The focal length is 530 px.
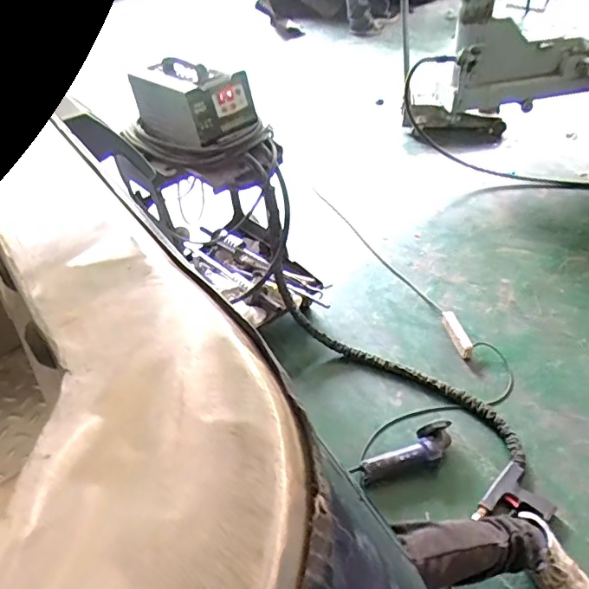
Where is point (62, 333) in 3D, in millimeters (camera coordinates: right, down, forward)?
(-69, 11, 157)

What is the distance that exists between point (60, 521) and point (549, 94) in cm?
259.3

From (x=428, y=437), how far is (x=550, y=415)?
0.417 meters

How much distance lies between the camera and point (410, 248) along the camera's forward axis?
7.201 ft

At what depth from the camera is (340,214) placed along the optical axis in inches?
92.38

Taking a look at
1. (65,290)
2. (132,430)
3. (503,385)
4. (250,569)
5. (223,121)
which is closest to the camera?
(250,569)

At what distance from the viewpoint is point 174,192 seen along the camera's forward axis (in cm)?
189.6

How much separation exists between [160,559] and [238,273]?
5.996 ft

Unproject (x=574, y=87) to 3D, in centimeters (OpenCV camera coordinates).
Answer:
(117.2, -86.4, 220.9)

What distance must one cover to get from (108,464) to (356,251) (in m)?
2.057

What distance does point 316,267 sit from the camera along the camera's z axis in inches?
77.78

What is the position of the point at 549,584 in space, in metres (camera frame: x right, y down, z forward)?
(0.569, 0.646, 1.178)

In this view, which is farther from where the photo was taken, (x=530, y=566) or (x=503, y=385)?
(x=503, y=385)

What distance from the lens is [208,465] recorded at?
12.0 cm

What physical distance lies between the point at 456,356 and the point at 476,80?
114.1 cm

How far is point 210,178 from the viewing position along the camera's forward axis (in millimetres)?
1380

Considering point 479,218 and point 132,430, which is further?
point 479,218

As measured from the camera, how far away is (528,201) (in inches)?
94.48

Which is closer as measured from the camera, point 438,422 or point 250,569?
point 250,569

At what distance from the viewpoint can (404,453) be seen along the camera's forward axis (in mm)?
1472

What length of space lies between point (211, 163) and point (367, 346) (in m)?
0.866

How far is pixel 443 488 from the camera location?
1474 mm

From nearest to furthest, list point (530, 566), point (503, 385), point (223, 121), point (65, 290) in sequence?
point (65, 290) < point (530, 566) < point (223, 121) < point (503, 385)
